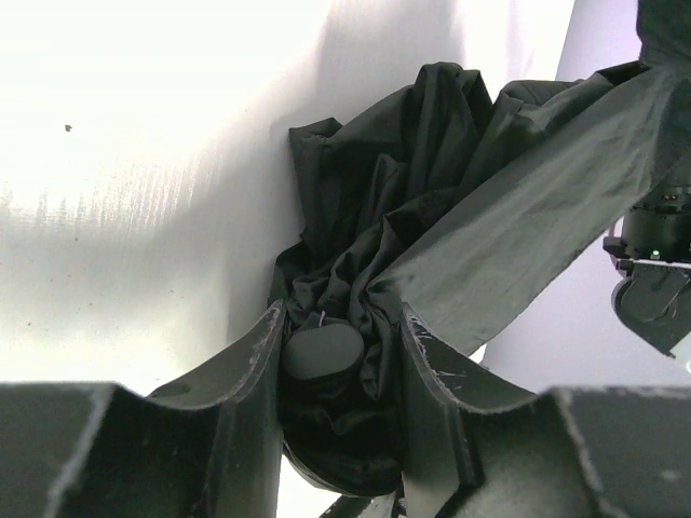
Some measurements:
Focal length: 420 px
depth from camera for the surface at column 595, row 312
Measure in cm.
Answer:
approx. 69 cm
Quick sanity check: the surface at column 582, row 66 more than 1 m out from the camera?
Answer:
nope
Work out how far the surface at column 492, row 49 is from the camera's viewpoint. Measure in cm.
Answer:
approx. 35 cm
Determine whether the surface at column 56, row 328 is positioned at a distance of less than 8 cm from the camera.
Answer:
nope
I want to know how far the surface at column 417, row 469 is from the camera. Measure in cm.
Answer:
approx. 9 cm
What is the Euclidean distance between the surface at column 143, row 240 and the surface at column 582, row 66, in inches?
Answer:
approx. 30 in
